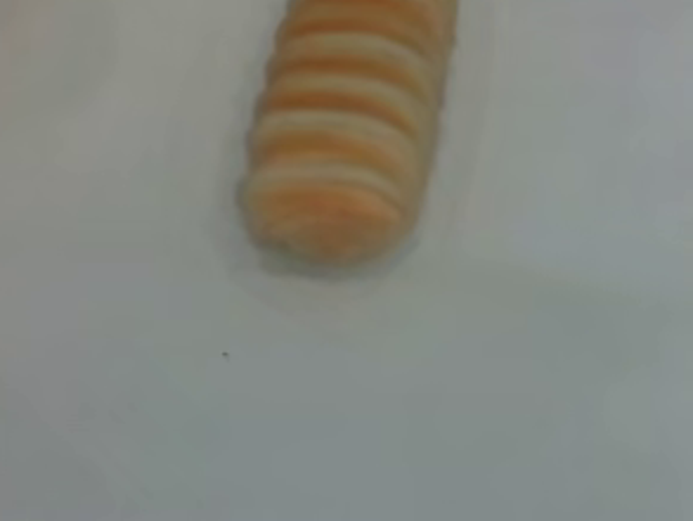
the spot at pixel 502,259 z-depth (centimetres) = 52.0
the spot at pixel 355,268 z-depth (centimetres) = 51.6
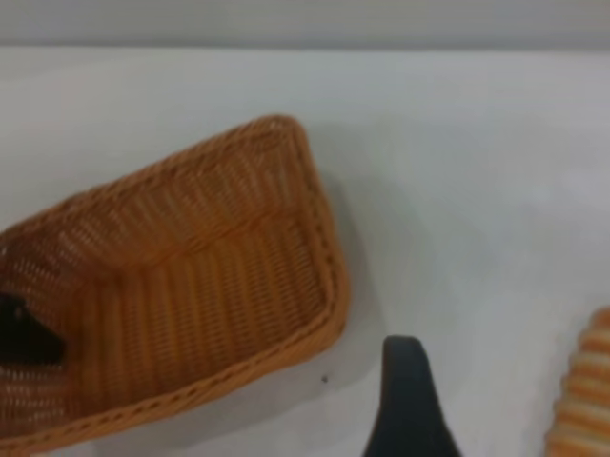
the spot at pixel 504,262 z-depth (centimetres) = 42.9
the spot at pixel 135,347 z-depth (centimetres) = 45.6
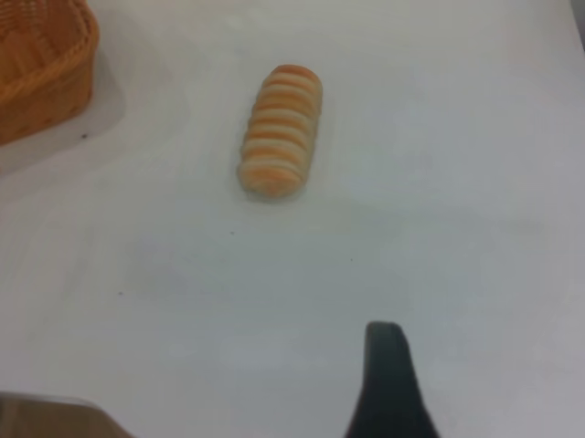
the spot at pixel 80,398 z-depth (centimetres) = 41.7
the spot at pixel 38,311 z-depth (centimetres) = 45.0
